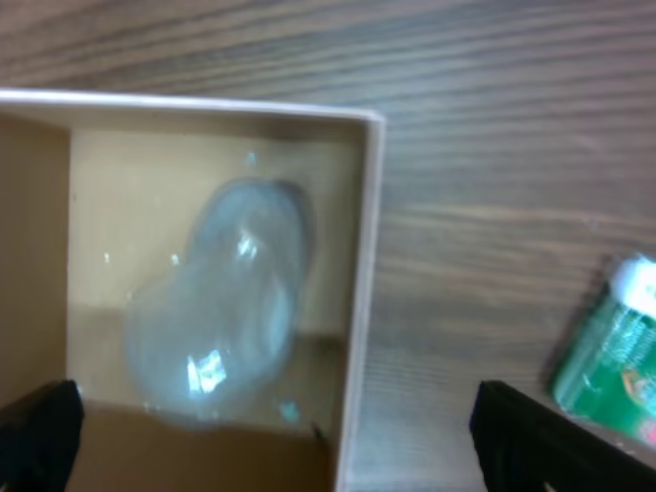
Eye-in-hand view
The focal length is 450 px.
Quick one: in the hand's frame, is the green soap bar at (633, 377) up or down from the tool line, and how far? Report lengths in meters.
Move 0.083 meters down.

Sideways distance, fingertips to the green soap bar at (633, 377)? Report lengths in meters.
Something like 0.185 meters right.

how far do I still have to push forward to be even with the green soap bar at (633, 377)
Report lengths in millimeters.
Approx. 105 millimeters.

